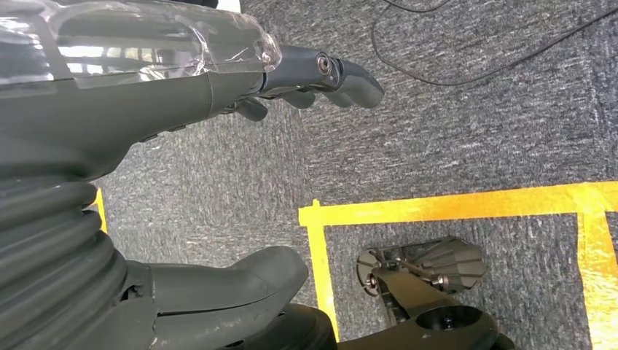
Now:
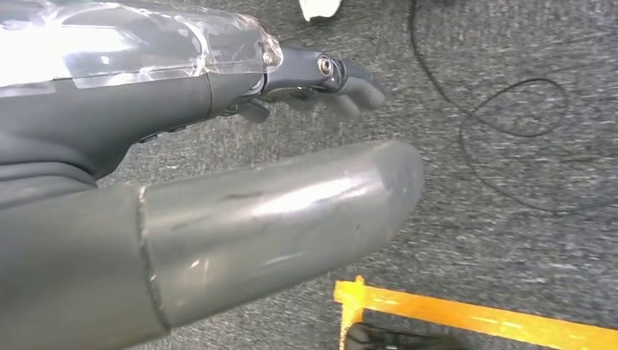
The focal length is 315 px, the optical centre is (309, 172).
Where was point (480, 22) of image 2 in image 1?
out of view
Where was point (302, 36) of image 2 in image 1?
out of view
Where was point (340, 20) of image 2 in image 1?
out of view
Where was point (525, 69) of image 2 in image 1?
out of view
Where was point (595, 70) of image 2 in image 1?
out of view
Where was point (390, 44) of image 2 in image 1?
out of view
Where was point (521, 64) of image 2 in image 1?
out of view
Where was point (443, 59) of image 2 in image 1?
out of view
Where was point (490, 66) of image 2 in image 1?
out of view
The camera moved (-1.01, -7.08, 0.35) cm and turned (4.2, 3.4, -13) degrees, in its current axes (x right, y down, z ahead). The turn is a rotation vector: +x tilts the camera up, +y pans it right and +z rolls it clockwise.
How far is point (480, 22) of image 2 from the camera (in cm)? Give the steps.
Same point in image 1: out of view, so can't triangulate
Estimated depth ≈ 54.0 cm
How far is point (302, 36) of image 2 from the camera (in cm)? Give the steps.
Same point in image 1: out of view, so can't triangulate
Estimated depth ≈ 70.4 cm
